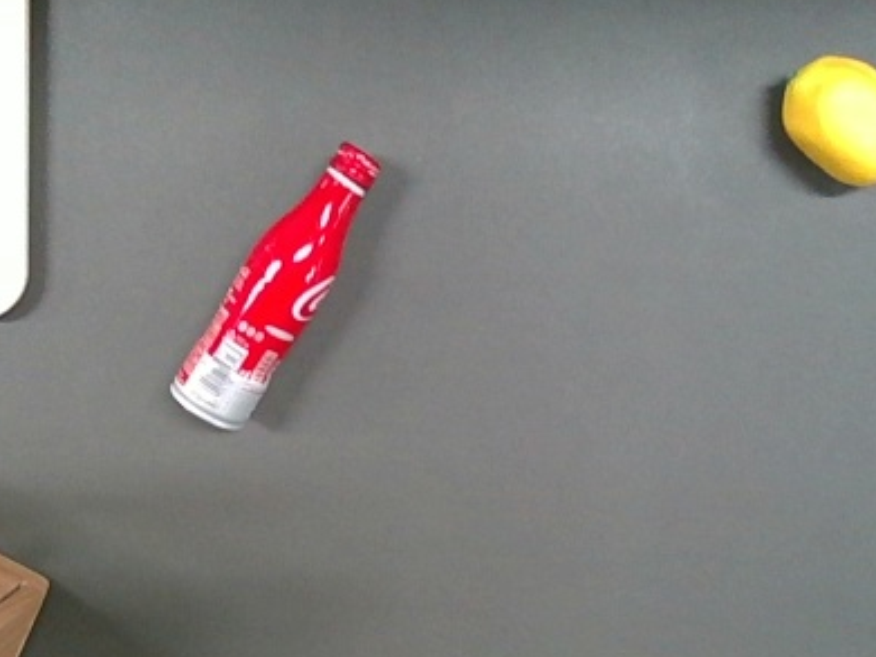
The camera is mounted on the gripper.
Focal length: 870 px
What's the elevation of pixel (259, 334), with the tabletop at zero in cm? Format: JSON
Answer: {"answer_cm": 5.4}
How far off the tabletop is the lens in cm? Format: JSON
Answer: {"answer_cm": 56.6}
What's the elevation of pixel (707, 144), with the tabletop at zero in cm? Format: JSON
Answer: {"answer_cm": 0.0}
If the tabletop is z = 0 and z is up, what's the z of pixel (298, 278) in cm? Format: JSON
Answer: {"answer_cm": 5.1}
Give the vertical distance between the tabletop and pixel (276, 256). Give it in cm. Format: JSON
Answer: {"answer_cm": 5.0}
